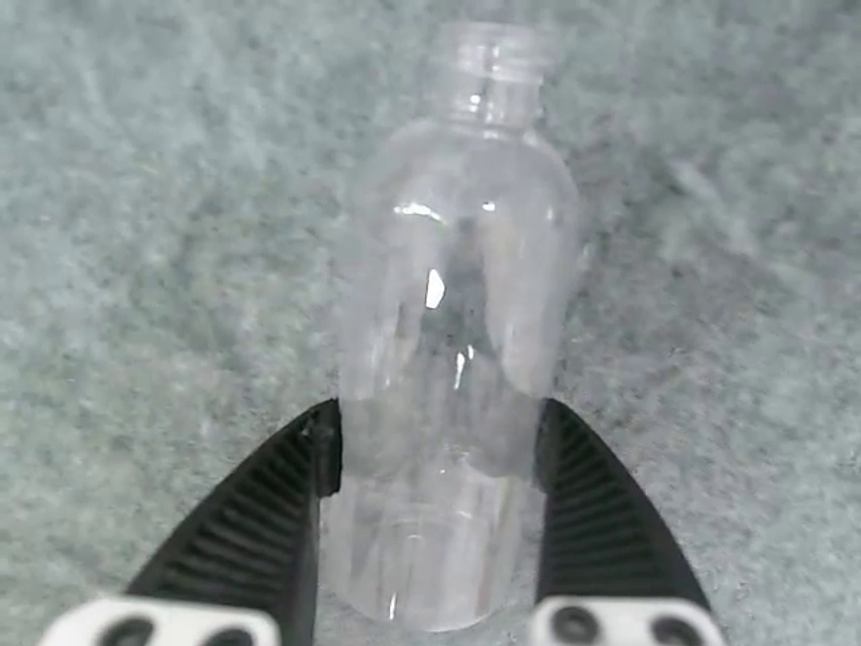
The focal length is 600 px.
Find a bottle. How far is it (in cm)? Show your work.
Pixel: (462, 256)
Edges: (343, 319), (561, 334)
Apparent span = sqrt((561 - 343)^2 + (334 - 319)^2) = 219 px
Physical span ≈ 4.8 cm
Depth = focal length * physical span / apparent span = 600 * 4.8 / 219 = 13.2 cm
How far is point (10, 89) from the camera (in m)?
0.119
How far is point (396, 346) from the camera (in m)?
0.128
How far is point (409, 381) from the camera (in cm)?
13.0
